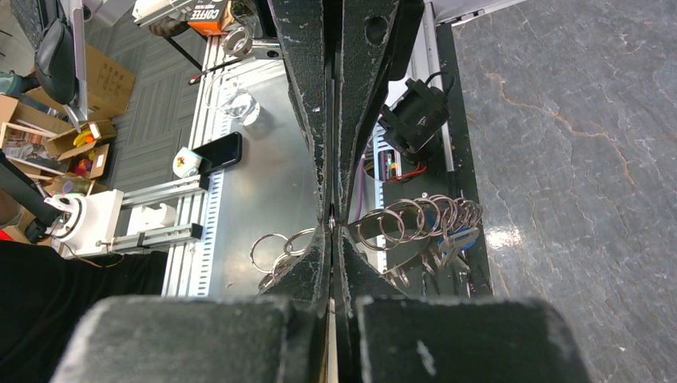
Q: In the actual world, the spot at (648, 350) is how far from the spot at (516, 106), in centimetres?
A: 34.7 cm
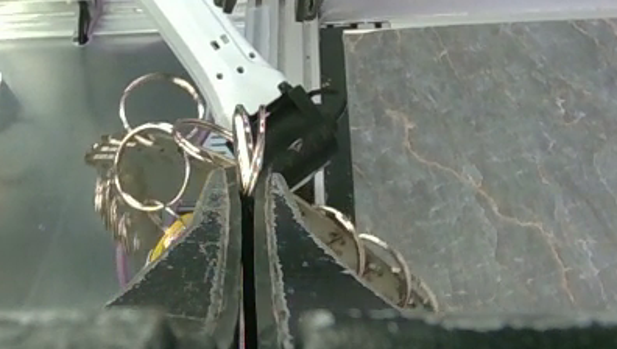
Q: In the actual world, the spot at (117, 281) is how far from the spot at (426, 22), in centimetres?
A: 47.2 cm
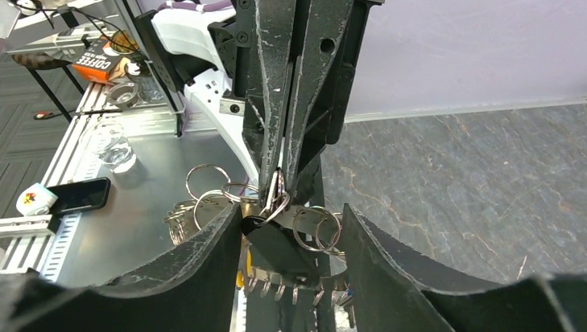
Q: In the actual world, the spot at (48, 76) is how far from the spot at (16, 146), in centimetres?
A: 52.1 cm
